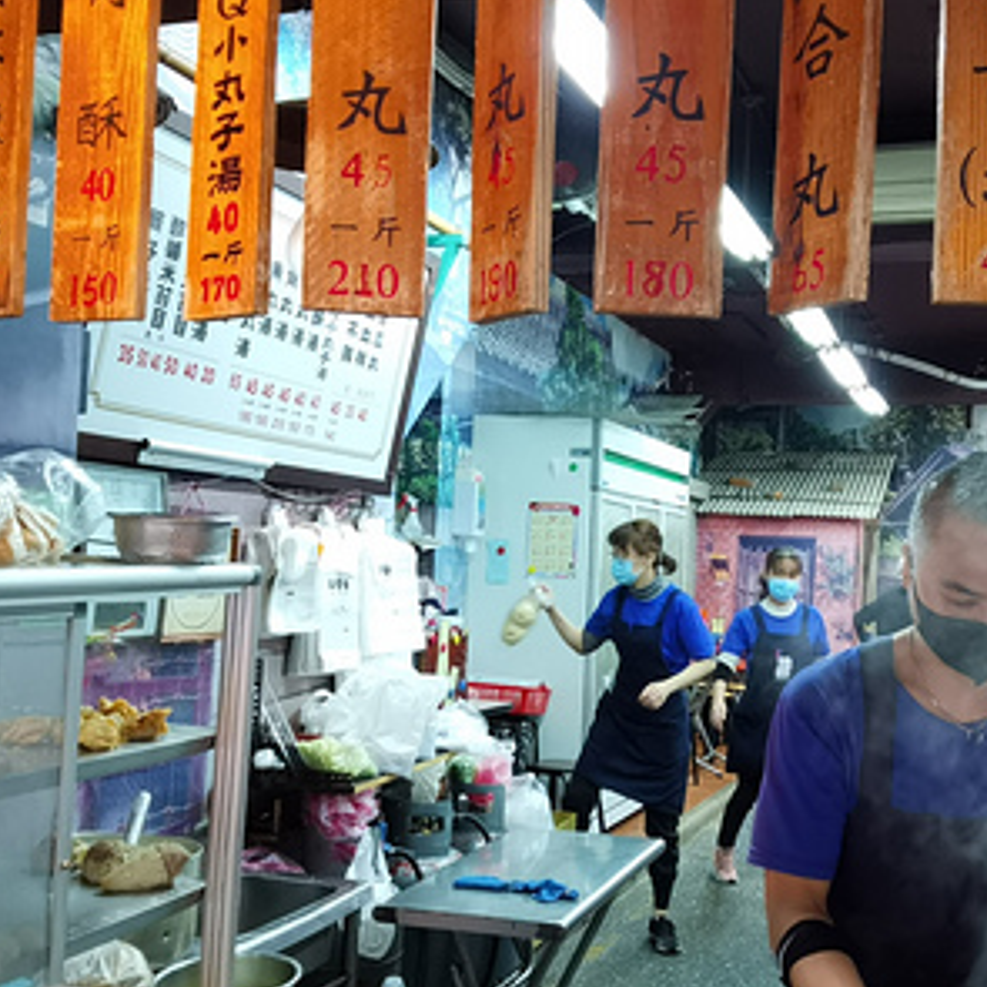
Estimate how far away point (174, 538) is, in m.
3.340
